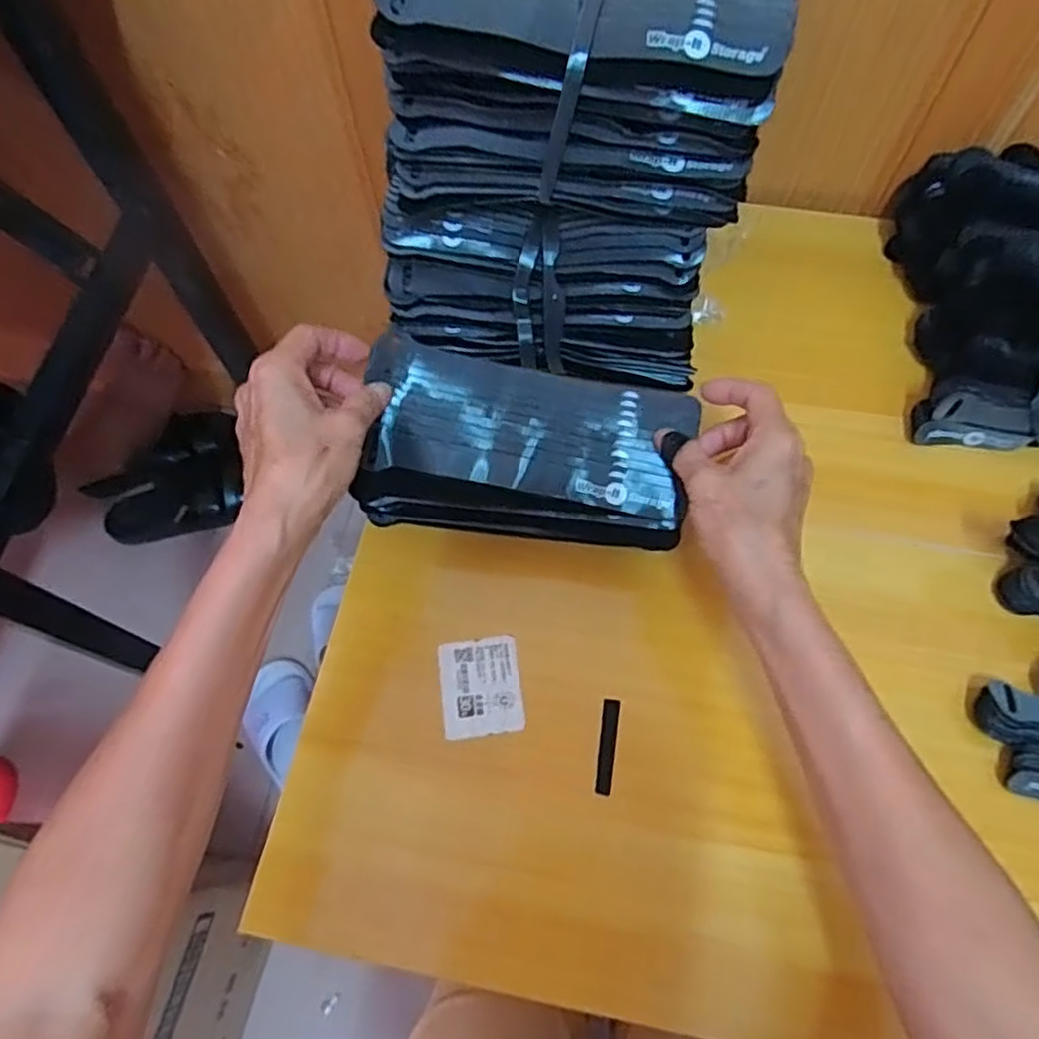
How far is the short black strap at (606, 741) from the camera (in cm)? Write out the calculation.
Edges: (613, 699), (602, 796)
Actual size: about 5.8 cm
Apparent size = sqrt((613 - 602)^2 + (796 - 699)^2) = 98 px
Focal length: about 690 px
Distance = focal length * actual size / apparent size = 690 * 5.8 / 98 = 40.8 cm
